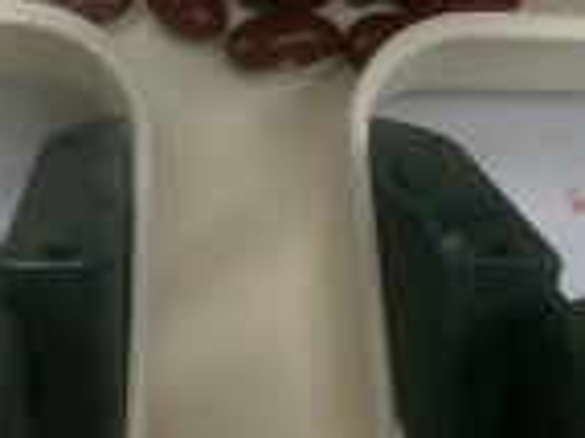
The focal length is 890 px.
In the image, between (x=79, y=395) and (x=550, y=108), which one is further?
(x=550, y=108)

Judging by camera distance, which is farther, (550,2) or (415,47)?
(550,2)

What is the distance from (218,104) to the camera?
10.8 centimetres

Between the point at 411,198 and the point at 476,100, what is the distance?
0.144 ft

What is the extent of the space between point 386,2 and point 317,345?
0.044 m

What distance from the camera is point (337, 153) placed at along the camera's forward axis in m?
0.103

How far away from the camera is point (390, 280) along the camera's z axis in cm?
8.8

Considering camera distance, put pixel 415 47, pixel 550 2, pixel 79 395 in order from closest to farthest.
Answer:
1. pixel 79 395
2. pixel 415 47
3. pixel 550 2

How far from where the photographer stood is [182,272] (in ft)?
0.339

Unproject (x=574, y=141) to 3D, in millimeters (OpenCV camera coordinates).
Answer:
(38, -11, 128)

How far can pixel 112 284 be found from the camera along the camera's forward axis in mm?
71

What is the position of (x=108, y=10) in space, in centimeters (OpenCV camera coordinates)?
(-2.3, -2.5, 10.8)

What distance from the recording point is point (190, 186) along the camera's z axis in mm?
105

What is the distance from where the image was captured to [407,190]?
8.5 cm

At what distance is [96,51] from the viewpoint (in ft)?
0.293

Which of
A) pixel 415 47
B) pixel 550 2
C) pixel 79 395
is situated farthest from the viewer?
pixel 550 2

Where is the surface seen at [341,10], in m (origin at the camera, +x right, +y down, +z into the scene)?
(0.006, -0.026, 0.113)

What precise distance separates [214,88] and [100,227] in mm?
39

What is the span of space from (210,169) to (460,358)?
44 mm

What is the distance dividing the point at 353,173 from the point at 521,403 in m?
0.030

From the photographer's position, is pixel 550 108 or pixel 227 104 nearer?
pixel 227 104

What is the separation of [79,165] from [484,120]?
0.205 feet

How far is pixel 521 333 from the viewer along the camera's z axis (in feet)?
0.241
